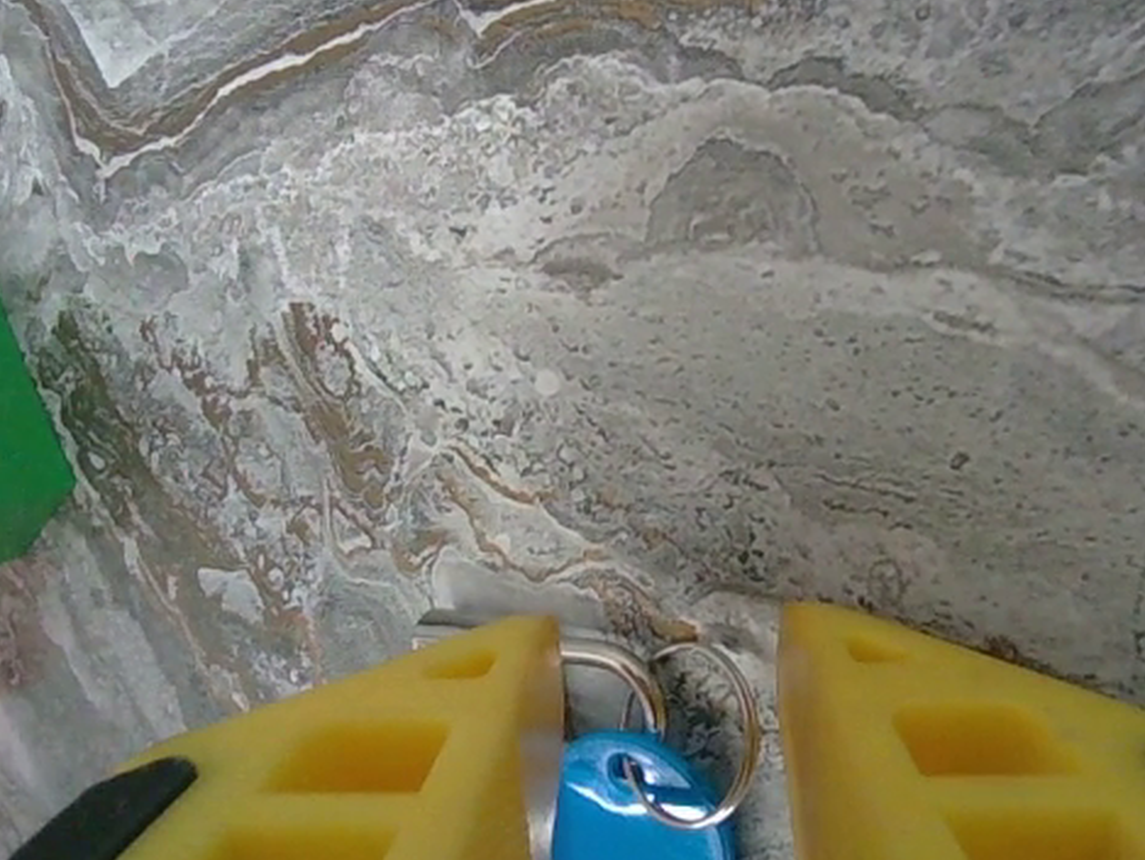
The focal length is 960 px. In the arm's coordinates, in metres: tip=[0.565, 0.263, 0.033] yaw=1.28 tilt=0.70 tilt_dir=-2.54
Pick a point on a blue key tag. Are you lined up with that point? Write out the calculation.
Blue key tag: pixel (611, 836)
Going straight down, the gripper lands at: (715, 627)
Gap right in the image ~ -0.010 m
Gap up in the image ~ -0.023 m
Image right, in the arm's axes = (cos(yaw), sin(yaw)) = (cos(1.28), sin(1.28)) = (0.287, 0.958)
Image up, in the arm's axes = (-sin(yaw), cos(yaw)) = (-0.958, 0.287)
Move = gap right * image right + gap up * image up = -0.010 * (0.287, 0.958) + (-0.023) * (-0.958, 0.287) = (0.019, -0.016) m
New position = tip + move = (0.565, 0.263) + (0.019, -0.016) = (0.584, 0.247) m
Length of the move = sqrt(0.019**2 + (-0.016)**2) = 0.025 m
Lined up (within 0.02 m)? 0.025 >= 0.02, so no
